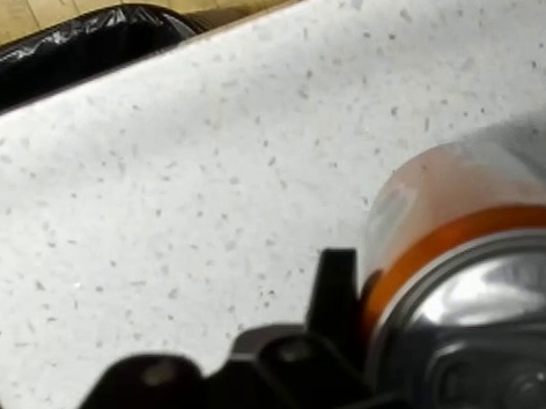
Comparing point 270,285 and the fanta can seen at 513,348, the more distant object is point 270,285.
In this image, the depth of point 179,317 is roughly 29 cm.
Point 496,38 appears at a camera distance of 25 cm.
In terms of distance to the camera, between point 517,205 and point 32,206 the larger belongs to point 32,206.
